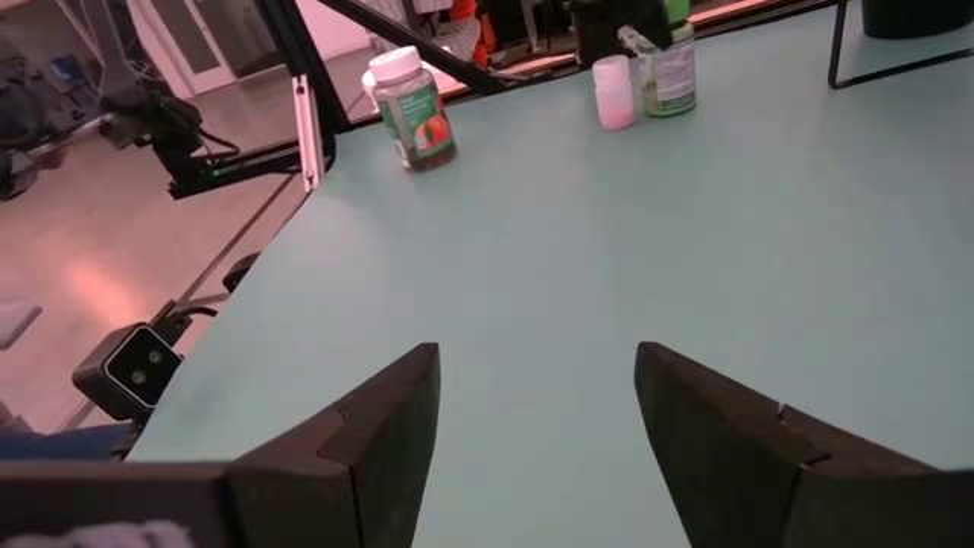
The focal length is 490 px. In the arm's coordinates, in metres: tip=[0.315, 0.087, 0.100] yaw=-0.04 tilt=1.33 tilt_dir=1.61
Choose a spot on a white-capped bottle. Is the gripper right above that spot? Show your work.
White-capped bottle: at (411, 89)
Where the gripper would land: below the image
Offset right in the image: about -0.099 m
Offset up in the image: about 0.420 m
Image right, in the arm's axes = (cos(yaw), sin(yaw)) = (cos(-0.04), sin(-0.04)) = (0.999, -0.040)
Image up, in the arm's axes = (-sin(yaw), cos(yaw)) = (0.040, 0.999)
Move = offset right * image right + offset up * image up = -0.099 * (0.999, -0.040) + 0.420 * (0.040, 0.999) = (-0.082, 0.424) m
Target = tip + move = (0.315, 0.087) + (-0.082, 0.424) = (0.233, 0.511) m
Length of the move = sqrt((-0.082)^2 + 0.424^2) = 0.432 m
Lined up (within 0.02 m)? 0.432 >= 0.02, so no
